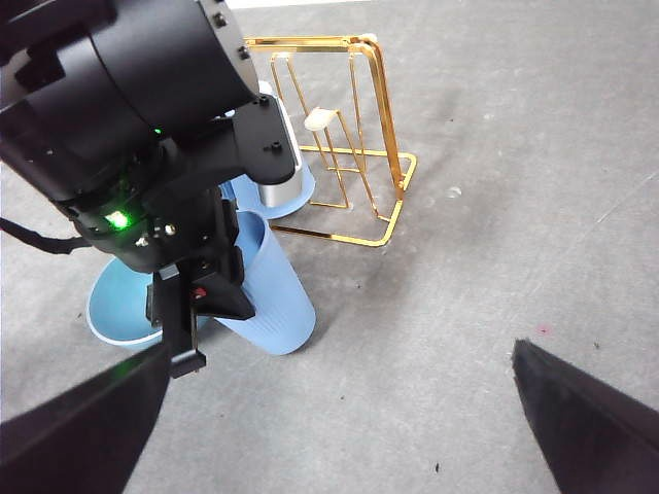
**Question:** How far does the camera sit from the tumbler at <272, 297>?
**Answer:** 32.8 cm.

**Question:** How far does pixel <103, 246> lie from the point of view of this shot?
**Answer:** 22.9 cm.

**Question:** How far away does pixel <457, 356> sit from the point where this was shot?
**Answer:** 36.5 cm.

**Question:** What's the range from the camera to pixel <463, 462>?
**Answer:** 32.0 cm.

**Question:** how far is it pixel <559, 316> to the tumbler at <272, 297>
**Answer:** 22.4 cm.

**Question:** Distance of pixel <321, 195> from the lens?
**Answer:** 51.0 cm.

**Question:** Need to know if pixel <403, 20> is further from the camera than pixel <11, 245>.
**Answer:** Yes.

